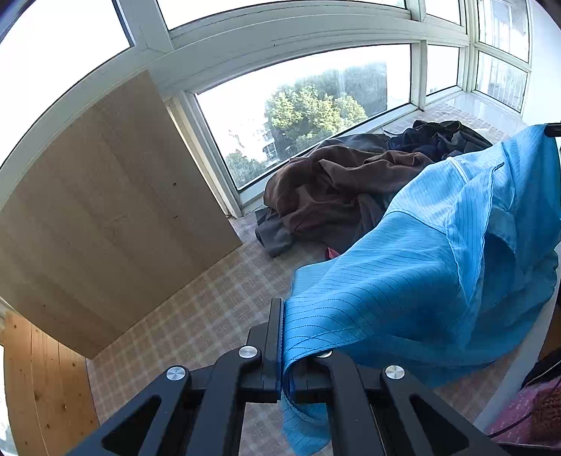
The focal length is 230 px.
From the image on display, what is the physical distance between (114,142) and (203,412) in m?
0.371

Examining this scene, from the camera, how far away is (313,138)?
2.116 ft

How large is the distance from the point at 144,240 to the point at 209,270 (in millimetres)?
171

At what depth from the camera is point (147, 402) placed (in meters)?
0.047

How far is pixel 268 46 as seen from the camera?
1.112 ft

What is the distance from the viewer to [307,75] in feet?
1.621

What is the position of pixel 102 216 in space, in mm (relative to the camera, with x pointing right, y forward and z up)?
(-302, 309, 25)

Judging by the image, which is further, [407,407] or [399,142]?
[399,142]

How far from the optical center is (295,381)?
0.065 metres

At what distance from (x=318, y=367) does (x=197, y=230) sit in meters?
0.407

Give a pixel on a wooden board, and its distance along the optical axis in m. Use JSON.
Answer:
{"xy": [100, 214], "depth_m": 0.306}

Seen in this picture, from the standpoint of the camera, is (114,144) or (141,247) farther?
(141,247)

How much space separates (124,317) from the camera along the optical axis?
41.9 centimetres

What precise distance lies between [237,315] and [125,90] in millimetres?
441

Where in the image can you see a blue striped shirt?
[422,260]

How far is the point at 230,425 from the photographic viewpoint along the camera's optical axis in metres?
0.042

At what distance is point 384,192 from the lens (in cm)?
34.5

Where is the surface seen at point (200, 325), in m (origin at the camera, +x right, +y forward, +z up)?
(-0.164, 0.425, -0.196)

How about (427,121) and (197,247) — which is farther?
(427,121)
